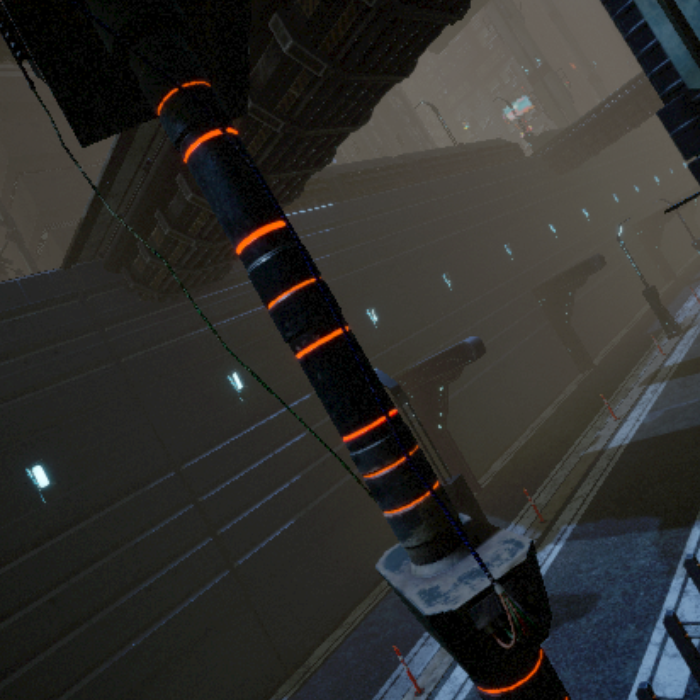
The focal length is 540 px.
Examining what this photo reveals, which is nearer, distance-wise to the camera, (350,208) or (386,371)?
(386,371)

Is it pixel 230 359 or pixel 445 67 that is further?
pixel 445 67

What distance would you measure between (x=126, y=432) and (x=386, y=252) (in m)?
12.9

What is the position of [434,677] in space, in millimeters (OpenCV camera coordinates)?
(1596, 6261, 10441)

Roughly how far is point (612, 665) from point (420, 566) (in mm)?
8279

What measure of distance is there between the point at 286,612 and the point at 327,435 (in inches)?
201

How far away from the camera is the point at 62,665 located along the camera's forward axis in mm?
10761

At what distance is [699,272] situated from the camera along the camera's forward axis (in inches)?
1478

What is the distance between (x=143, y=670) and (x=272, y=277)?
12565 millimetres

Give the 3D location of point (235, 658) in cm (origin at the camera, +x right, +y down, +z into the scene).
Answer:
(-279, 746, 1303)

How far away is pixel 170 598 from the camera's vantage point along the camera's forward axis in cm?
1245

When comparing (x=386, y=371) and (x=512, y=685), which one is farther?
(x=386, y=371)

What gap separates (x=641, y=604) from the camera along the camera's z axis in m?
9.42

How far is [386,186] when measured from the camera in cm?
2503

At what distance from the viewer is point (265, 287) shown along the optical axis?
223 cm

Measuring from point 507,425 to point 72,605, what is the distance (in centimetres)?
1725

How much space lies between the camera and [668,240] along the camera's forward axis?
146ft

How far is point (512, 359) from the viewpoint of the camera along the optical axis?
81.0 ft

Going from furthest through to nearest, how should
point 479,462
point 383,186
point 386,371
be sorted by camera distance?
point 383,186 → point 479,462 → point 386,371

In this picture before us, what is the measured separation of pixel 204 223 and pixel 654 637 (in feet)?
36.9

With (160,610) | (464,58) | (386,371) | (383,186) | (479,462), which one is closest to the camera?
(160,610)

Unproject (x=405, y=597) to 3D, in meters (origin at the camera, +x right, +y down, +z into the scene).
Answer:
(0.21, 0.96, 2.12)

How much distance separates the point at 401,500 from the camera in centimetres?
217
